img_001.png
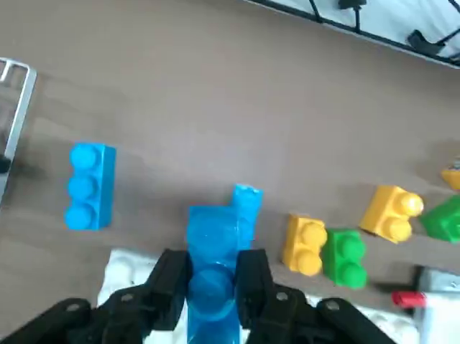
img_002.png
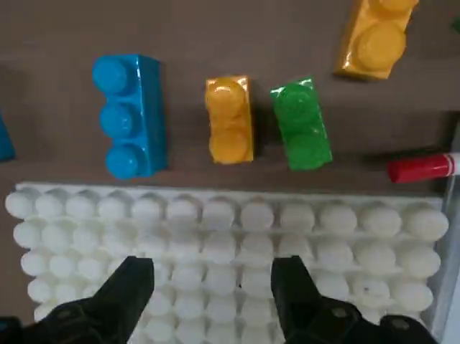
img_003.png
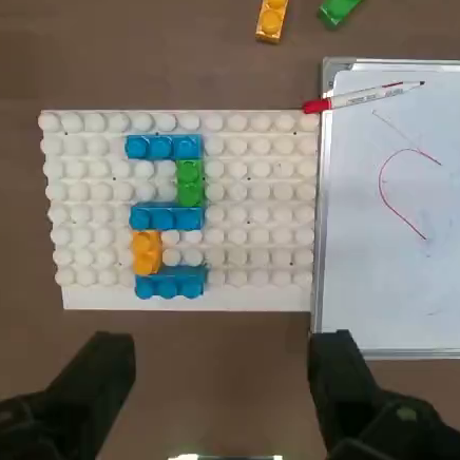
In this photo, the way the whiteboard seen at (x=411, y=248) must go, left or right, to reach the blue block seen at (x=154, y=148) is left.
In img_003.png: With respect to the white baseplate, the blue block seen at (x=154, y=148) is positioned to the left in the frame.
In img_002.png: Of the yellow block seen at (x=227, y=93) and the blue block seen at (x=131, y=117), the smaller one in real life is the yellow block.
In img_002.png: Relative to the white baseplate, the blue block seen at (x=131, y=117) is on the left in the image.
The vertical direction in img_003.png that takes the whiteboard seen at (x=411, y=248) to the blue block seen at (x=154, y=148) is up.
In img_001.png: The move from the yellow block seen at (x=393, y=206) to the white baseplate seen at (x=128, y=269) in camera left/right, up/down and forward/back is 0.305 m left, 0.067 m down and 0.023 m back.
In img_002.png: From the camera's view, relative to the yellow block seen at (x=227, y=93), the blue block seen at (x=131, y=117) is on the left.
